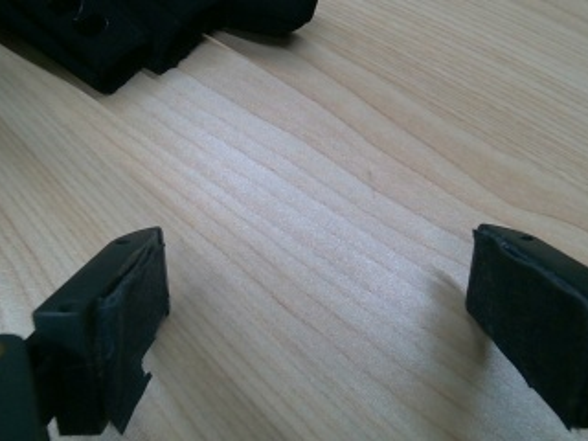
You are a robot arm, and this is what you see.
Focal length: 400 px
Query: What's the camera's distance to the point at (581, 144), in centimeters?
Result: 13.2 cm
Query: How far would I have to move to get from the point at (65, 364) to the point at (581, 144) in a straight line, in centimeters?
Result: 15.5 cm
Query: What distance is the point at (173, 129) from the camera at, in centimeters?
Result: 13.0 cm
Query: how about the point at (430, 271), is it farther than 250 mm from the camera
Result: no
